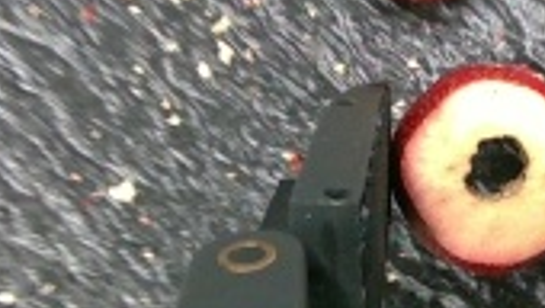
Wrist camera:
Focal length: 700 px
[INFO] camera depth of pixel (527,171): 9.1cm
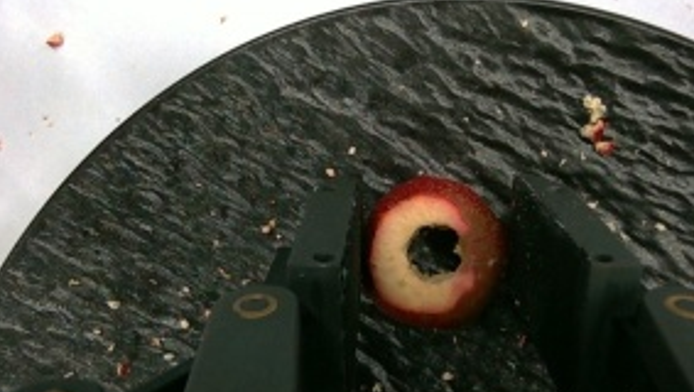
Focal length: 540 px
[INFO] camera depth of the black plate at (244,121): 11.9cm
